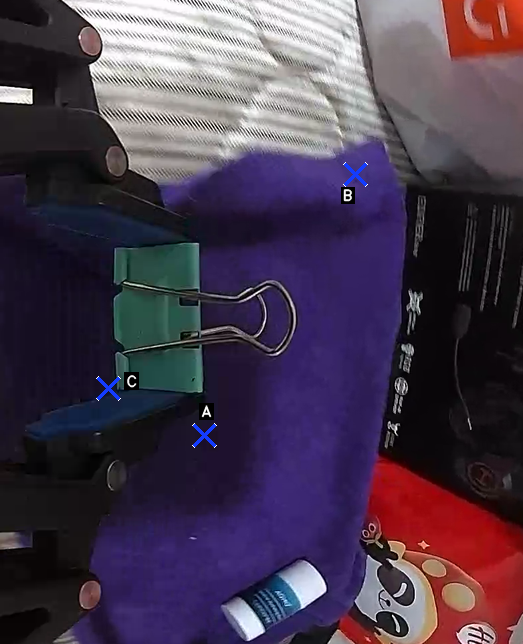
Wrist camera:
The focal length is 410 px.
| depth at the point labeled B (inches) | 8 |
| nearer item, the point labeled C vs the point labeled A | point labeled C |
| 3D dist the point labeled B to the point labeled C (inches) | 6 |
